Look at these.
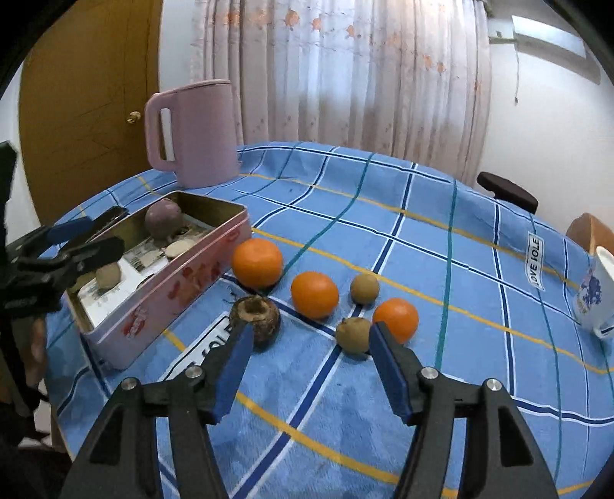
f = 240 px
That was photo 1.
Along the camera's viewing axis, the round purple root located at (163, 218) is 24.7 centimeters out.
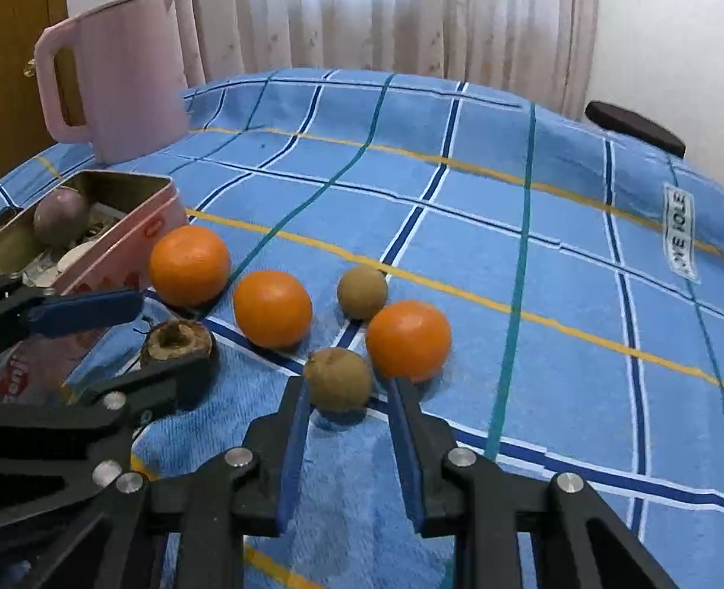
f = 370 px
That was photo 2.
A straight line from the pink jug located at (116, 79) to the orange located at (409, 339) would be 43.6 centimeters long.
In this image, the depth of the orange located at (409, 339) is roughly 14.1 centimeters.
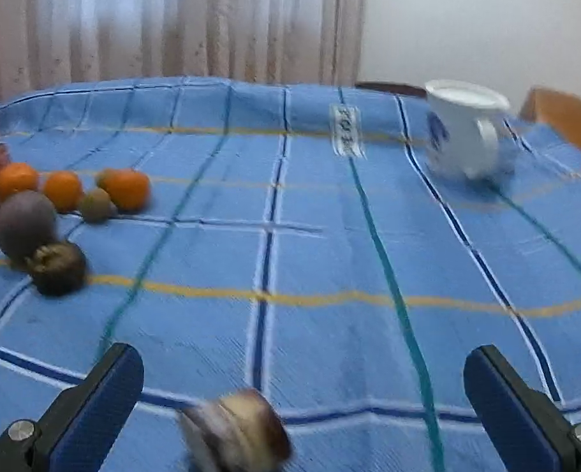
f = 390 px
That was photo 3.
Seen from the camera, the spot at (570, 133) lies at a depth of 103.8 centimeters.
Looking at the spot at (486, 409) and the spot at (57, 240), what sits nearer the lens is the spot at (486, 409).
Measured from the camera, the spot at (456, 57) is 217.1 centimeters away.
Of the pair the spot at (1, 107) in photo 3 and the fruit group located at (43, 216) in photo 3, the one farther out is the spot at (1, 107) in photo 3.
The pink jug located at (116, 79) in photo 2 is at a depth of 29.9 centimeters.
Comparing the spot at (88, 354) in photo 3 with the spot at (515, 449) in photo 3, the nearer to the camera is the spot at (515, 449) in photo 3.
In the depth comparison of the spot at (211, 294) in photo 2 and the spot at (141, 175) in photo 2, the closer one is the spot at (211, 294) in photo 2.
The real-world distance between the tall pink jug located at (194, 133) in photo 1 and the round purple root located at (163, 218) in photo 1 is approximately 21.7 centimeters.
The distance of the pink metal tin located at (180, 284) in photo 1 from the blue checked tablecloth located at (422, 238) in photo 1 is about 28.1 centimeters.
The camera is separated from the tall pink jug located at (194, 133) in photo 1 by 35.1 centimeters.
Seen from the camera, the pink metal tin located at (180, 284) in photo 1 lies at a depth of 17.6 centimeters.
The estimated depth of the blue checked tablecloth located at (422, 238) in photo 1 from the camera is 28.2 centimeters.
